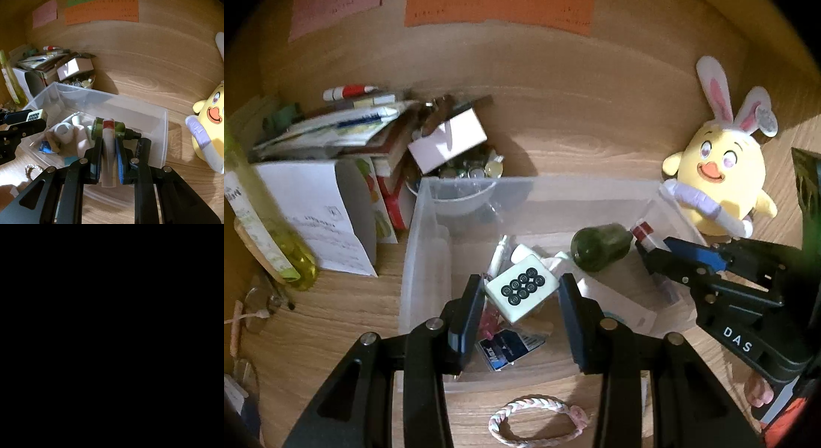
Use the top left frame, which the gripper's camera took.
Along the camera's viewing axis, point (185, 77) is 8 inches out.
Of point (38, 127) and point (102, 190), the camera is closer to point (38, 127).
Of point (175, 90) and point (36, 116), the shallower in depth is point (36, 116).
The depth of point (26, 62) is 8 inches.
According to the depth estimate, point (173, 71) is 8 inches from the camera.
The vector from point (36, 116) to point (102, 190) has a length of 6 inches.
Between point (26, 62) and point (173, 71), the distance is 16 inches.
